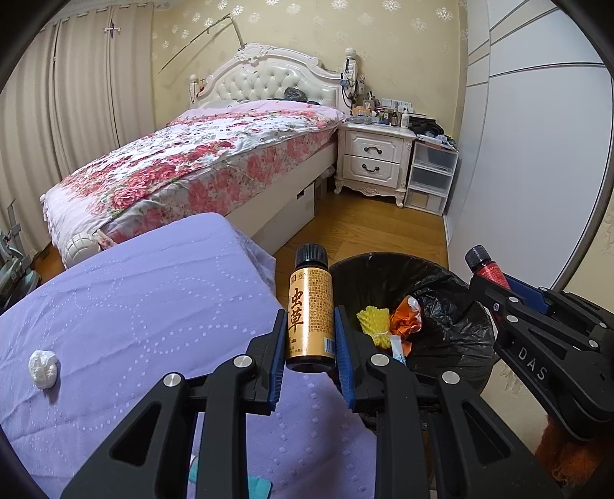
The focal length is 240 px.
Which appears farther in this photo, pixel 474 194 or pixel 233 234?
pixel 474 194

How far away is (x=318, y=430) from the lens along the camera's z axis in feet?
0.390

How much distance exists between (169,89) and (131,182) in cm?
293.5

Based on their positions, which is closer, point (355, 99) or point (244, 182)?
point (244, 182)

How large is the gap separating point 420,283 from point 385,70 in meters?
1.907

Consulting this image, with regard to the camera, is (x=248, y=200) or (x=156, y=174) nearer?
(x=156, y=174)

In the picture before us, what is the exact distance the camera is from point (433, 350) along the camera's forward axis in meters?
0.302

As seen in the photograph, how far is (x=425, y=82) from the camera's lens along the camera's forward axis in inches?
51.75

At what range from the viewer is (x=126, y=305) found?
19.3 cm

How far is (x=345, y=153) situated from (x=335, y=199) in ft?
1.166

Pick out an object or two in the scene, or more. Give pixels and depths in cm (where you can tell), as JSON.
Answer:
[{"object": "bed", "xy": [215, 161], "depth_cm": 65.0}, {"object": "orange wrapper", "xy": [407, 319], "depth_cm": 34.9}, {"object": "pale wardrobe door", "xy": [537, 161]}, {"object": "teal scrap", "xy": [255, 488]}, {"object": "yellow foam net", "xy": [374, 321]}, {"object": "crumpled white paper ball", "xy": [44, 369]}]

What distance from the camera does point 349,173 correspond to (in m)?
1.639

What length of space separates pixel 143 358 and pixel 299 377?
0.447 ft

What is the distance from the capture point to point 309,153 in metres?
1.204

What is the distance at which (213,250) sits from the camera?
259 millimetres

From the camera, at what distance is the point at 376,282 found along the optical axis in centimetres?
38.4

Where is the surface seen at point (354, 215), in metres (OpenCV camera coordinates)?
(0.293, -0.287, 1.557)

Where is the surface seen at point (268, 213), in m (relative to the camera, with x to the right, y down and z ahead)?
(-0.189, -0.199, 1.024)
